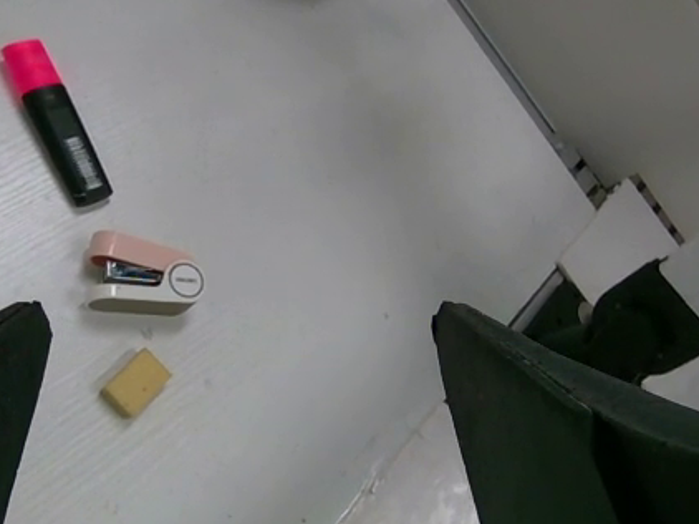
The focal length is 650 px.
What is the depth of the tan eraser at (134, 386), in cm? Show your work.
Physical span ≈ 3.4 cm
Opposite edges: (114, 407), (160, 361)
Apparent span = √((160 − 114)² + (407 − 361)²) = 65 px
Depth = focal length × physical span ÷ apparent span = 650 × 3.4 ÷ 65 = 34.0 cm
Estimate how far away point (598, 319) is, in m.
0.43
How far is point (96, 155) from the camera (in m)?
0.40
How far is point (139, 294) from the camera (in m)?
0.35
